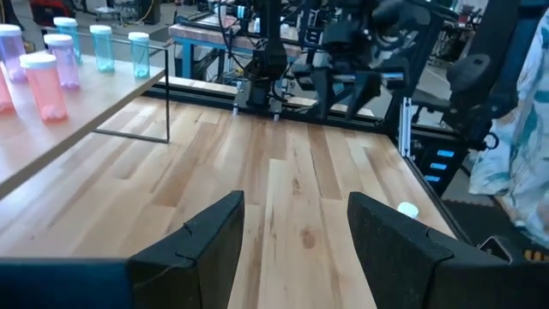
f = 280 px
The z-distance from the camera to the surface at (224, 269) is 0.075 m.
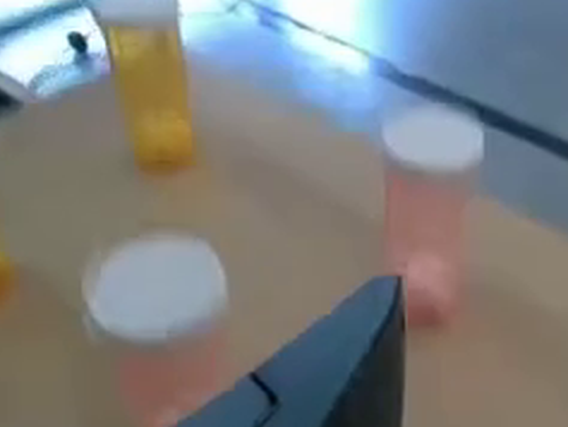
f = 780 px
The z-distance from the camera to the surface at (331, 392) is 0.072 m.
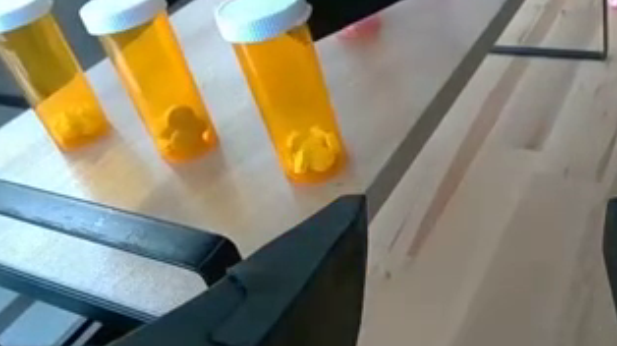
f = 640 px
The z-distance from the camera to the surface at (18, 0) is 0.260 m.
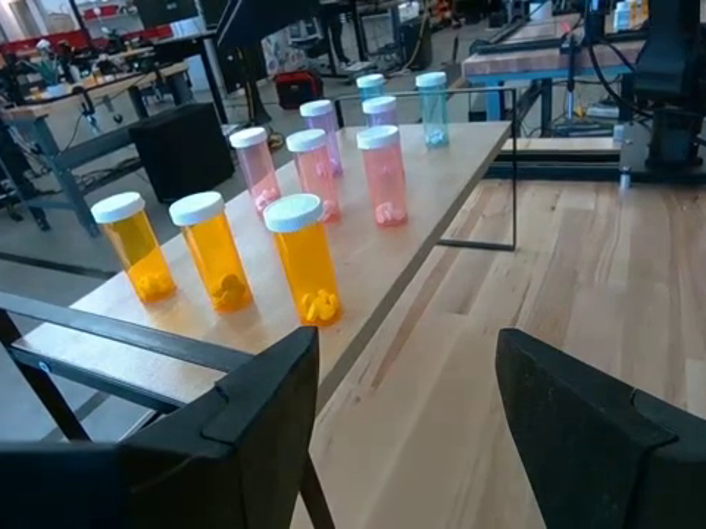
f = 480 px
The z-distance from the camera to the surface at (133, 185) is 3.453 m.
